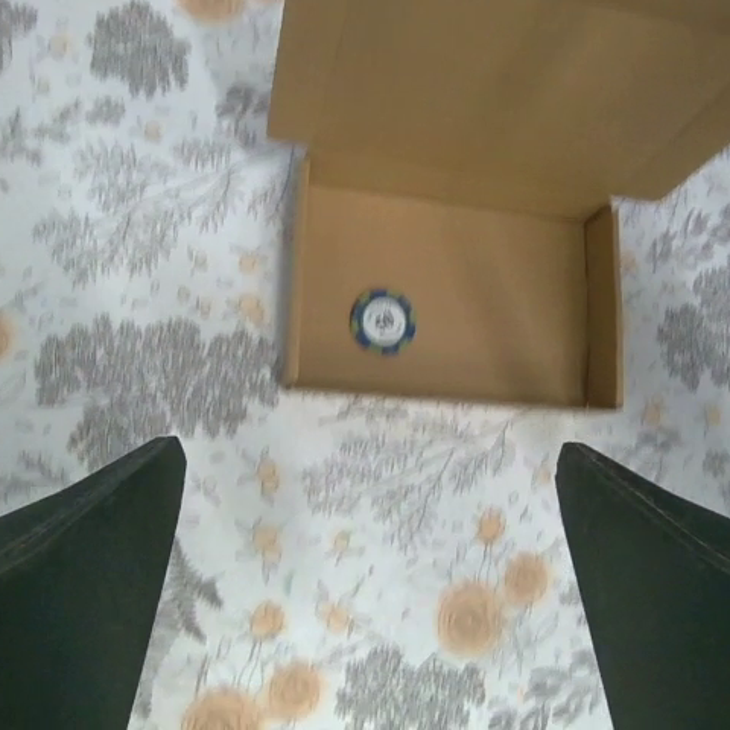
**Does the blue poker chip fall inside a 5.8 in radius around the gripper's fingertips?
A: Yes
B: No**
B

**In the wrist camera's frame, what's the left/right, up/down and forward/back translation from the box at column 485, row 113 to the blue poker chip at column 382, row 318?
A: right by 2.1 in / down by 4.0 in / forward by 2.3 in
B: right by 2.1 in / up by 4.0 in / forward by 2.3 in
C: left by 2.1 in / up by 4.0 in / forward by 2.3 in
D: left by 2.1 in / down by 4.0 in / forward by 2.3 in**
D

